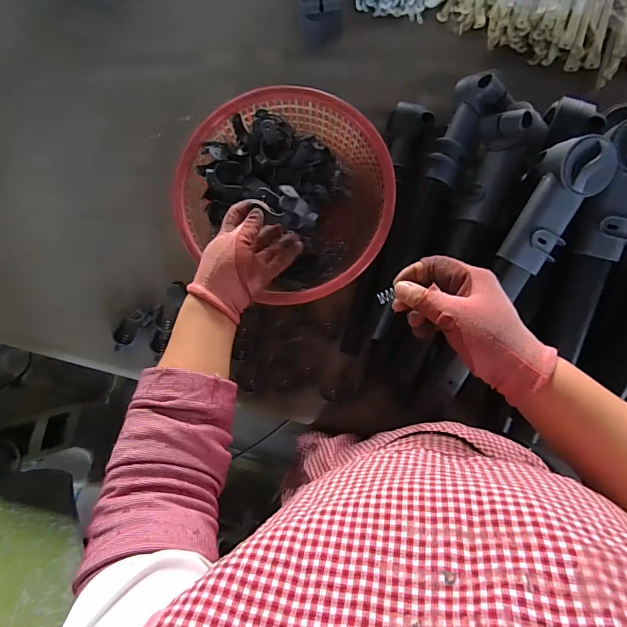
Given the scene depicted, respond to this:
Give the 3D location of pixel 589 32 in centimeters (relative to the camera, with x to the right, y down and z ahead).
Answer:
(41.2, -42.0, 57.6)

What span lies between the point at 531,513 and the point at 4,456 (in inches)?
42.52

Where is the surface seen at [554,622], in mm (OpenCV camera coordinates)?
(102, 130, 162)

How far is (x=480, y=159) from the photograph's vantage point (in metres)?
0.54

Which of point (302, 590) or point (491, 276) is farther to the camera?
point (491, 276)

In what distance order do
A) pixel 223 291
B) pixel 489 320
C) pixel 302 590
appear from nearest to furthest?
pixel 302 590 < pixel 489 320 < pixel 223 291

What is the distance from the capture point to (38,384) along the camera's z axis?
4.237 ft

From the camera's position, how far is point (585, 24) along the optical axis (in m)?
0.57

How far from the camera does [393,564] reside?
0.20 m

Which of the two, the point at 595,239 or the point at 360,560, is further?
the point at 595,239

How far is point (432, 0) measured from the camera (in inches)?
24.10

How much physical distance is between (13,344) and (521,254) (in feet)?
2.47

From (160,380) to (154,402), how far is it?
20mm

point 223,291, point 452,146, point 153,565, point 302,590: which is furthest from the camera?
point 452,146

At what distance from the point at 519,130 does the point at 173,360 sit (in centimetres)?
49.5

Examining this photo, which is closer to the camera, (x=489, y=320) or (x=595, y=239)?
(x=489, y=320)

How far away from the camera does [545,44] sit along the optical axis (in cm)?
59.7

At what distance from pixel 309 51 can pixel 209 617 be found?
0.74 metres

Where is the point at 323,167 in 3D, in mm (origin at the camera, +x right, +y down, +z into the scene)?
(15, -225, 596)

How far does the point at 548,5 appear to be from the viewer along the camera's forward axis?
0.58m

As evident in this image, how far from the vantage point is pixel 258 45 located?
0.66 m

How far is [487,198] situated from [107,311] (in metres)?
0.60

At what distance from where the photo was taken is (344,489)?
0.827 ft
